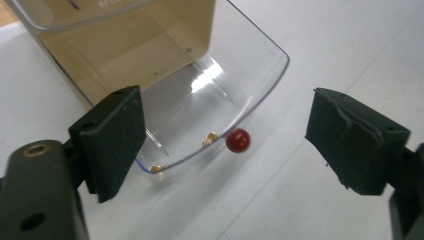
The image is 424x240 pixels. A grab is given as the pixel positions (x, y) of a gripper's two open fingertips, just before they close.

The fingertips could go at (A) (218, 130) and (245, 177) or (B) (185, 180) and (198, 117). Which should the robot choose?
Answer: A

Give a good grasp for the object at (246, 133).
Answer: [[208, 139], [253, 166]]

